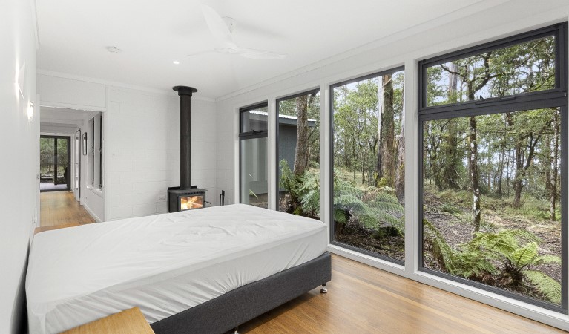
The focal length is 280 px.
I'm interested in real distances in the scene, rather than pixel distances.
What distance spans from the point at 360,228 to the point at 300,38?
247 cm

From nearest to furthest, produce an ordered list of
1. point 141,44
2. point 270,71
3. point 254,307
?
point 254,307, point 141,44, point 270,71

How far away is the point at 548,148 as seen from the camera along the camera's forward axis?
224 cm

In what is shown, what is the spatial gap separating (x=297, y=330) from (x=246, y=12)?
274 centimetres

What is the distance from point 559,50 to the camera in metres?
2.17

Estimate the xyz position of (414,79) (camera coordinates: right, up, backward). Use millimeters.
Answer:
(1362, 922, -2912)

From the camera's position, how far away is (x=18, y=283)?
4.47 feet

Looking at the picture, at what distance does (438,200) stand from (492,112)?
97cm

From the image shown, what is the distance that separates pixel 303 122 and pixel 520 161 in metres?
2.73

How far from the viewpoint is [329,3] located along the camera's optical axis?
2.49 m

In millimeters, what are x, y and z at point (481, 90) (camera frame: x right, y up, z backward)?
(1830, 712, -2574)

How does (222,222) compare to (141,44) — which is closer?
(222,222)

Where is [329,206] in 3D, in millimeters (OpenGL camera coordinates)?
(613, -547, -3824)

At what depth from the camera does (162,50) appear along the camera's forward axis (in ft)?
11.5

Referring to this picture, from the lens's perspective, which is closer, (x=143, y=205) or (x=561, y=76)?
(x=561, y=76)

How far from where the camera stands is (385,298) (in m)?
2.48

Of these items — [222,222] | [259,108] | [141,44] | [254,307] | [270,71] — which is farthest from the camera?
[259,108]

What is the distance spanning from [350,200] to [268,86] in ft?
7.94

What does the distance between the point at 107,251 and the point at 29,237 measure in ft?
2.81

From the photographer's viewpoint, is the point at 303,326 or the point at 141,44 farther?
the point at 141,44

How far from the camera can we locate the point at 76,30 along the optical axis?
116 inches

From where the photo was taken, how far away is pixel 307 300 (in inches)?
95.8

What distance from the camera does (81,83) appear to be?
14.9ft
